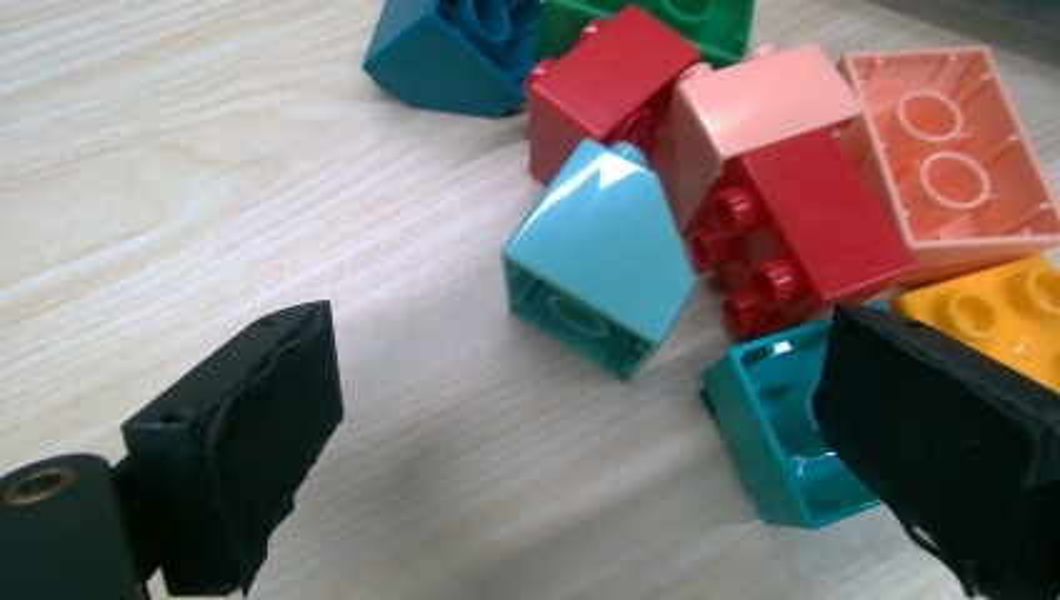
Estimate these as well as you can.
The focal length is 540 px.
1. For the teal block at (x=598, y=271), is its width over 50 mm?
no
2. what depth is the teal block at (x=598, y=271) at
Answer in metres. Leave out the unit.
0.094
